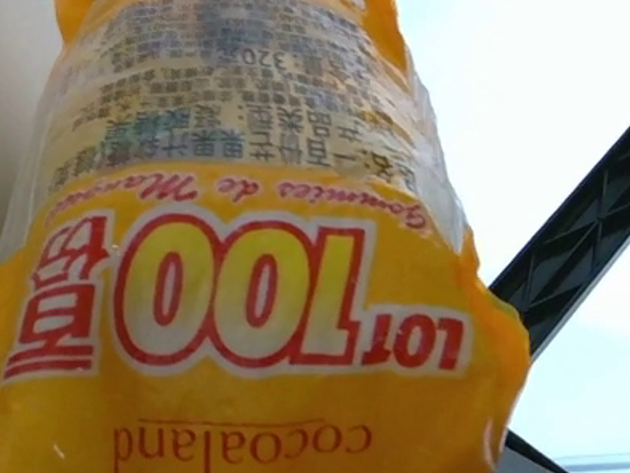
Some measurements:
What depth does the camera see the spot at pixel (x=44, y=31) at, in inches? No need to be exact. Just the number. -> 7
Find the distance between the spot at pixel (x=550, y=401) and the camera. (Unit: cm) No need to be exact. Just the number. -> 70
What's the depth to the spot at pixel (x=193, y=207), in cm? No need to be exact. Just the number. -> 8
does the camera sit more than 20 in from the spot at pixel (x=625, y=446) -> Yes.
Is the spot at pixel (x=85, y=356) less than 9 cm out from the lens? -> Yes.
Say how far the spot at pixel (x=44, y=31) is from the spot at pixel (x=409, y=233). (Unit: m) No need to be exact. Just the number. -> 0.14
